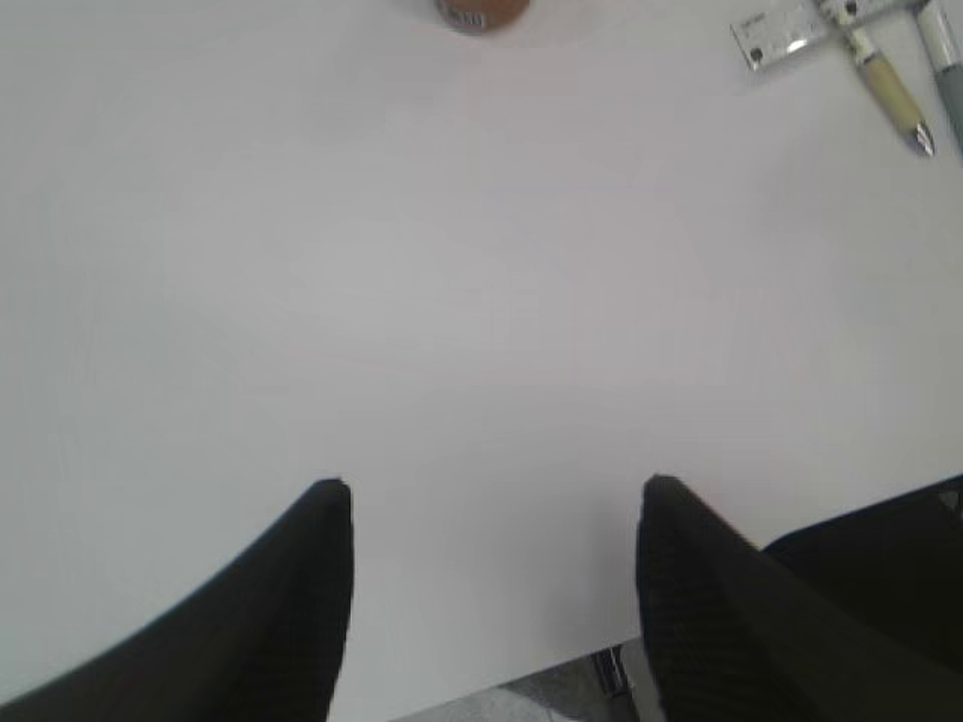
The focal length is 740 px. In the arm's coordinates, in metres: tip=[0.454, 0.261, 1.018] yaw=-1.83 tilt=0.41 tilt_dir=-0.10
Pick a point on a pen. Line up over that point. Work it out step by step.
Pen: at (951, 86)
Where the gripper would land: (520, 416)
Error right in the image ≈ 0.203 m
Error up in the image ≈ 0.162 m
Image right, in the arm's axes = (cos(yaw), sin(yaw)) = (cos(-1.83), sin(-1.83)) = (-0.256, -0.967)
Image up, in the arm's axes = (-sin(yaw), cos(yaw)) = (0.967, -0.256)
Move = error right × image right + error up × image up = 0.203 × (-0.256, -0.967) + 0.162 × (0.967, -0.256) = (0.105, -0.238) m
Target = tip + move = (0.454, 0.261) + (0.105, -0.238) = (0.559, 0.023) m
Distance to move = √(0.105² + (-0.238)²) = 0.260 m
Lined up to begin with (within 0.02 m)? 0.260 ≥ 0.02, so no
